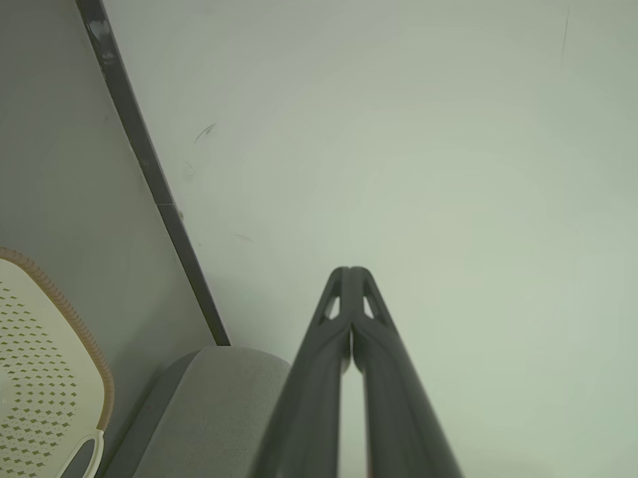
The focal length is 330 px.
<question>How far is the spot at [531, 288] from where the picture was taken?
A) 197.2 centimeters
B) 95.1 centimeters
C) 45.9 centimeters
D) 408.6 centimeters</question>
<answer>C</answer>
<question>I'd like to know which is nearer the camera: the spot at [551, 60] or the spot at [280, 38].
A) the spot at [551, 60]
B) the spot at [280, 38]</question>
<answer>A</answer>
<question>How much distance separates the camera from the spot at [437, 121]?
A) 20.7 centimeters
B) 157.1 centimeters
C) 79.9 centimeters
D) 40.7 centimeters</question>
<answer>D</answer>
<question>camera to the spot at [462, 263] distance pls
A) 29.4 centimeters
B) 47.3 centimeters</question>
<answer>B</answer>
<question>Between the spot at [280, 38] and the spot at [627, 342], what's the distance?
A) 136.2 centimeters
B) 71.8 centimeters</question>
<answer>B</answer>
